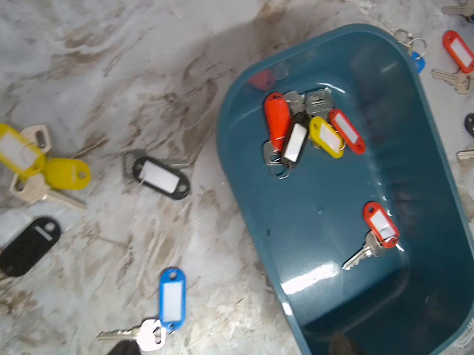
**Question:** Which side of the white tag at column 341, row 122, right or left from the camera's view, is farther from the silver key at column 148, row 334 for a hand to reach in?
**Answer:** right

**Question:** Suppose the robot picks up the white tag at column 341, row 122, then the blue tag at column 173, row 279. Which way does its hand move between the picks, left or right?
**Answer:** left

